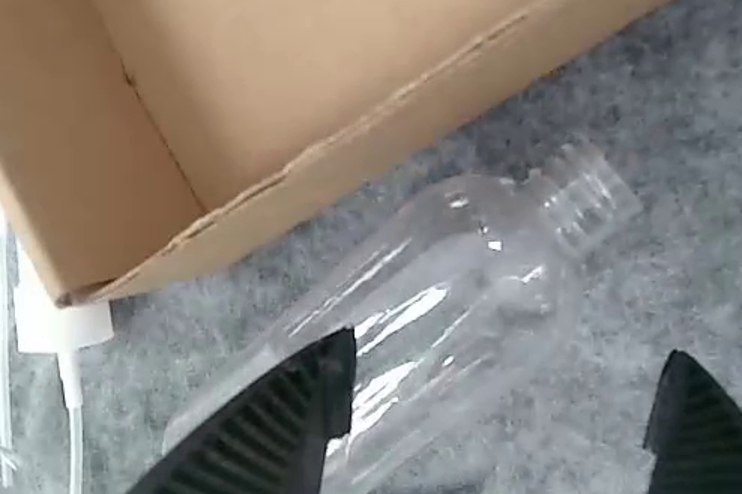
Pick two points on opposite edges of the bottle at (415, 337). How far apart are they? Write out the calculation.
Real size ≈ 4.8 cm
Edge pixels: (346, 260), (481, 411)
Size in the image = √((481 − 346)² + (411 − 260)²) = 203 px
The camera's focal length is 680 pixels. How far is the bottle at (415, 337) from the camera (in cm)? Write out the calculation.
Distance = focal length × real size / size in the image = 680 × 4.8 / 203 = 16.1 cm
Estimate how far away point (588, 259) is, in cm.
14.5
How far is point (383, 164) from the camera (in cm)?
14.6
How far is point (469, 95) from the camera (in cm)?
12.6
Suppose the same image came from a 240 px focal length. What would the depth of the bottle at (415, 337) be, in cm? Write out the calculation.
Distance = focal length × real size / size in the image = 240 × 4.8 / 203 = 5.7 cm
